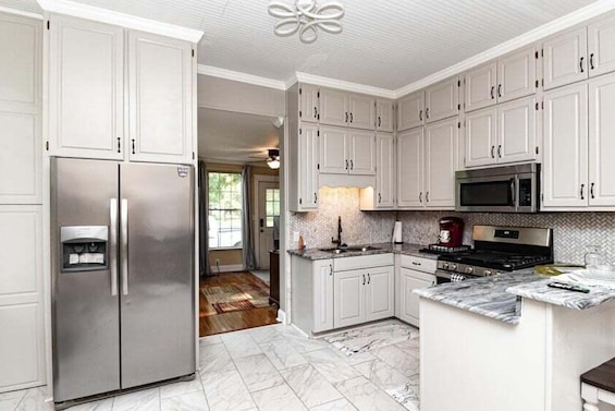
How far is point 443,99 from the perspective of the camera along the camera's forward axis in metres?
3.65

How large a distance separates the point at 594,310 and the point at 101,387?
2982 mm

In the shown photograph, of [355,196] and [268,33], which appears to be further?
[355,196]

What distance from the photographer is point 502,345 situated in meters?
1.59

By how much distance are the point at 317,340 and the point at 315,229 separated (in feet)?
4.17

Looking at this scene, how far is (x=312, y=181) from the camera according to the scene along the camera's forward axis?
150 inches

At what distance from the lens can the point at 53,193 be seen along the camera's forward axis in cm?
238

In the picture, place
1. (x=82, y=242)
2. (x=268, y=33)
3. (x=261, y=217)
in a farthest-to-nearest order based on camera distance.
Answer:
(x=261, y=217)
(x=268, y=33)
(x=82, y=242)

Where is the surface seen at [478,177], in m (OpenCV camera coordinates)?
(1.58, -0.26, 3.21)

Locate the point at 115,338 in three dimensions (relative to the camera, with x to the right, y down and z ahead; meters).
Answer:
(-1.33, 0.93, 2.50)

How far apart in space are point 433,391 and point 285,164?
9.10 ft

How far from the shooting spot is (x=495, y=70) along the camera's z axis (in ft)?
10.2

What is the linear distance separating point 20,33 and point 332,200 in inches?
123

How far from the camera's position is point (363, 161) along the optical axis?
4.10 m

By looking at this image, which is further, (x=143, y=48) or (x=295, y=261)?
(x=295, y=261)

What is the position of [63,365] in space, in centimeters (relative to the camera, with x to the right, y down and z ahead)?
(-160, 105, 238)

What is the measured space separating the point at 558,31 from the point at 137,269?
359 cm

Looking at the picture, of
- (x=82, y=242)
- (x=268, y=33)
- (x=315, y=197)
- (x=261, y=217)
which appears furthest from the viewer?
(x=261, y=217)

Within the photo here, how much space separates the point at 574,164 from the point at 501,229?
3.22ft

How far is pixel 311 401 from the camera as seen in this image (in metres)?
2.43

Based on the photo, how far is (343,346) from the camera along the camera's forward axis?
3.37 meters

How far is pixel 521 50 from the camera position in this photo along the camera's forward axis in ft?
9.51
